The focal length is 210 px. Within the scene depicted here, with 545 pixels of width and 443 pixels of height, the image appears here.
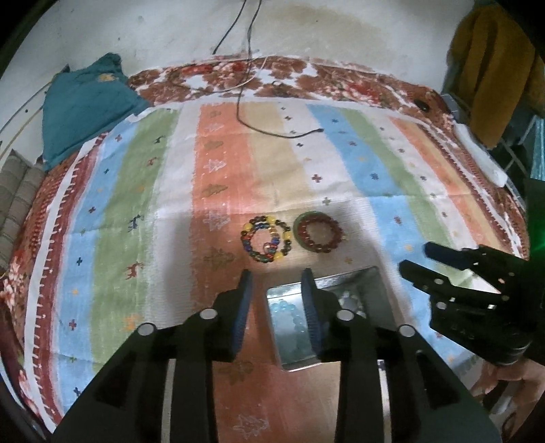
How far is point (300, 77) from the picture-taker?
667 mm

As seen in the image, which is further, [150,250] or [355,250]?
[355,250]

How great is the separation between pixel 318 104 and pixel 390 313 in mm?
630

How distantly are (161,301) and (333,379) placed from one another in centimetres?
24.8

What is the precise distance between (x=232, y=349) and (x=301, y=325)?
8.05 inches

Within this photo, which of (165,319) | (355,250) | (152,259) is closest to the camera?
(165,319)

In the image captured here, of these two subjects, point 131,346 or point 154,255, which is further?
point 154,255

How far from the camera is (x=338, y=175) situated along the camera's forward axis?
40.7 centimetres

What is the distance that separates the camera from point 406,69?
0.741m

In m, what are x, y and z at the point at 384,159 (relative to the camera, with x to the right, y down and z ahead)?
(0.278, -0.169, 0.469)

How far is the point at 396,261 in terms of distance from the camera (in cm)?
31.4

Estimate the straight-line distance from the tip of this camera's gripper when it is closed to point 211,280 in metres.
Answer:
0.164

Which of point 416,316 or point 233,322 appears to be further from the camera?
point 416,316

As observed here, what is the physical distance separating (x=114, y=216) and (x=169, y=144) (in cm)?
20.7

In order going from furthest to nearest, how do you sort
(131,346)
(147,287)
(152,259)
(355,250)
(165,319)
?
(355,250) → (152,259) → (147,287) → (165,319) → (131,346)

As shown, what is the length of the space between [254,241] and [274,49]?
86.9 cm

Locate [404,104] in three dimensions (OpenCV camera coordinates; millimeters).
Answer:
(599, -561, 722)

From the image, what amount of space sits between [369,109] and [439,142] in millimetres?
356

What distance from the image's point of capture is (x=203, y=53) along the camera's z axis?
63.0cm

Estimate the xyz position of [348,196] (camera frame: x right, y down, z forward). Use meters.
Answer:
(0.137, -0.054, 0.375)

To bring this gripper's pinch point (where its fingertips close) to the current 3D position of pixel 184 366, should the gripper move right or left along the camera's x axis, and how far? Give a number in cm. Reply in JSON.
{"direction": "left", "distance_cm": 2.9}

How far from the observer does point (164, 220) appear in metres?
0.303

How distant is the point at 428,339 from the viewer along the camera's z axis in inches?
9.28

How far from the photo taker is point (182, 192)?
1.110 ft

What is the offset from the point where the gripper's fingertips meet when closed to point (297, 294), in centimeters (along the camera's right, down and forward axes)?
(2.9, 5.7, 13.7)

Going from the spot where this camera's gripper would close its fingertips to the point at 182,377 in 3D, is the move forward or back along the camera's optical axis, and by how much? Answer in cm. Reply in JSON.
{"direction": "back", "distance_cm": 8.4}

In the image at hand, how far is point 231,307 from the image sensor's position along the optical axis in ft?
0.286
